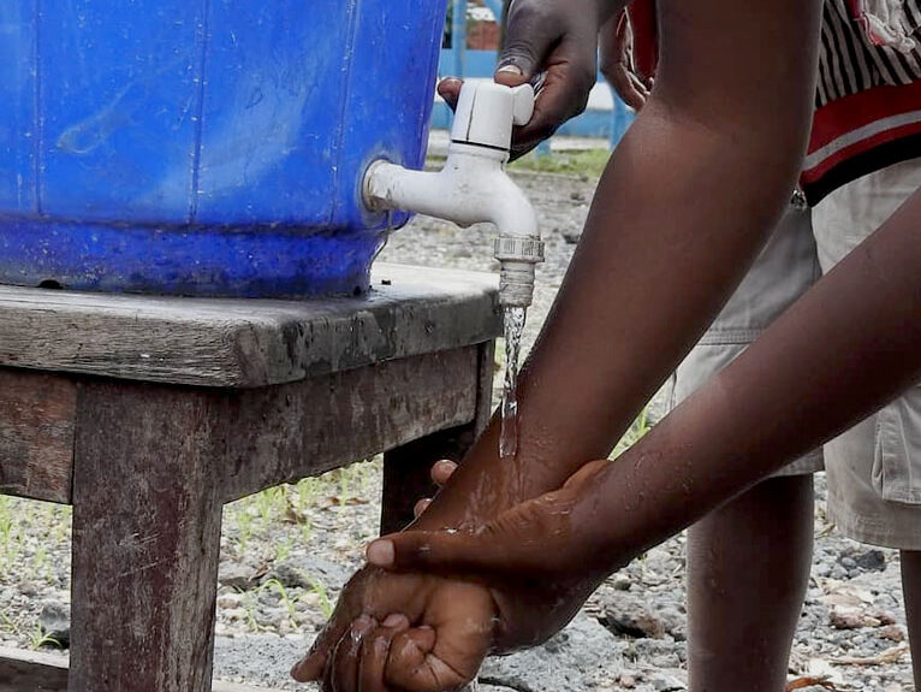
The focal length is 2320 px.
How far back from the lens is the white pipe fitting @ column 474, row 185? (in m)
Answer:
Estimated at 1.346 m.
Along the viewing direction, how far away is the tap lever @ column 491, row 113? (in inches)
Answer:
That's 52.9 in.
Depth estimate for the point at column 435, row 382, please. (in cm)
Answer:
150.7 cm.
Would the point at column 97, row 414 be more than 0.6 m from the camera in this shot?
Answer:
Yes.
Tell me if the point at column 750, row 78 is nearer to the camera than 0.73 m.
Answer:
No.
